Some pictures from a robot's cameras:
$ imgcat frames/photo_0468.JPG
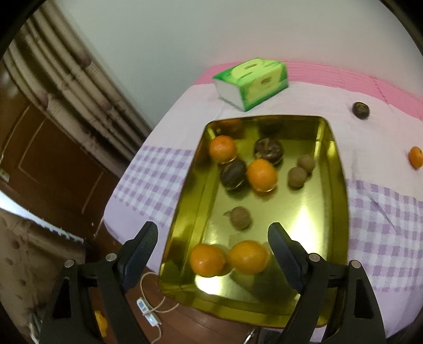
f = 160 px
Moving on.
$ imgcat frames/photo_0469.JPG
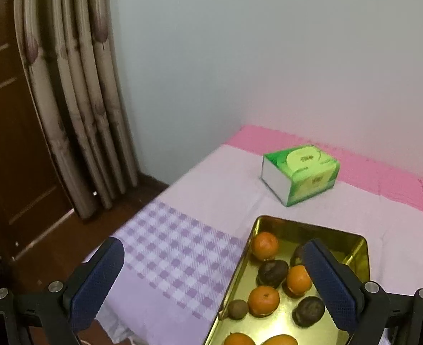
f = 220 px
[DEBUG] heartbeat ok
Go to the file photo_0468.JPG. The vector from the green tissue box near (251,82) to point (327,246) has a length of 0.280 m.
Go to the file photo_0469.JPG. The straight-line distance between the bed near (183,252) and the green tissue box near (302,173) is 0.241 m.
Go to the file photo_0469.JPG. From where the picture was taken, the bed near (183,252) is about 0.323 m away.
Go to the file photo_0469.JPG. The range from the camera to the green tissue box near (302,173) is 0.367 m.
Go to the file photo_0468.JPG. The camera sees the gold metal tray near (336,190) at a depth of 0.146 m.
